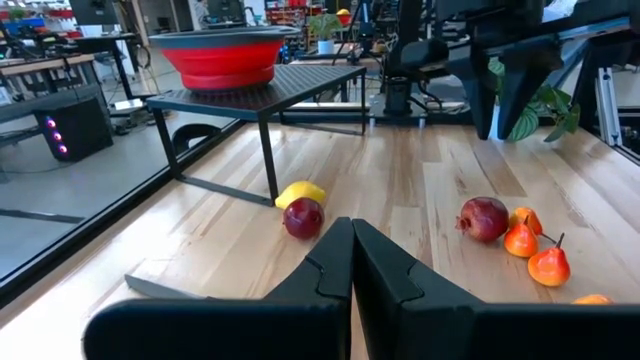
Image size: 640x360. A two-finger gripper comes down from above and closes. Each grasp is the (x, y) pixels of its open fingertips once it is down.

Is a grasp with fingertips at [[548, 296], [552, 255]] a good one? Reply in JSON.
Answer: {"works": true}

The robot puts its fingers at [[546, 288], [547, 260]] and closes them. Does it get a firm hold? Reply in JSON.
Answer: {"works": true}

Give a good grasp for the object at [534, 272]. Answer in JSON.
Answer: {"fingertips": [[519, 277], [578, 271]]}

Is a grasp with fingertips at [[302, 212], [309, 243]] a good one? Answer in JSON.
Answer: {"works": true}

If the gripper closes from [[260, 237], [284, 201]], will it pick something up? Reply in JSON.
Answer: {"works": false, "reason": "misses"}

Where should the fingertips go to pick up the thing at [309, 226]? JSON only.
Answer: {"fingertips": [[274, 236], [333, 217]]}

